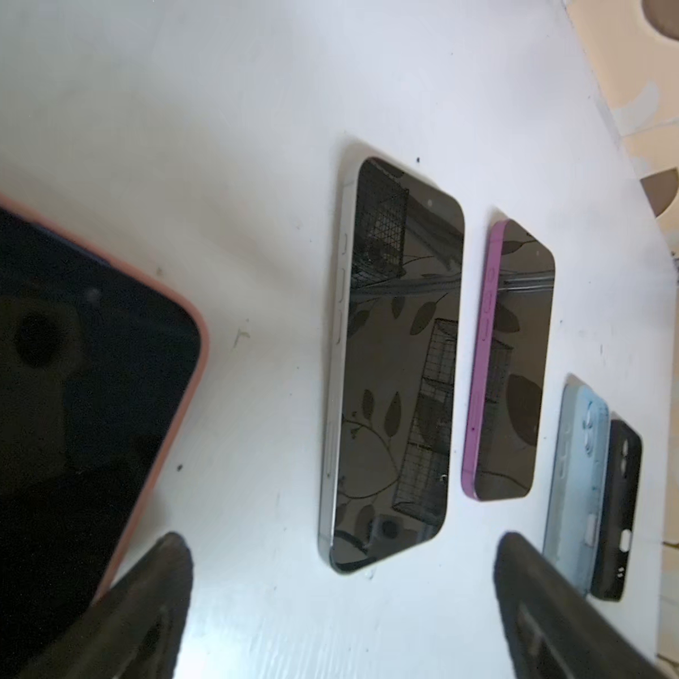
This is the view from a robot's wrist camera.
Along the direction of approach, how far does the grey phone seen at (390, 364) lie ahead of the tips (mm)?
72 millimeters
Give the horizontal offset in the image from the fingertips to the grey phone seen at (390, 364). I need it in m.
0.020 meters right
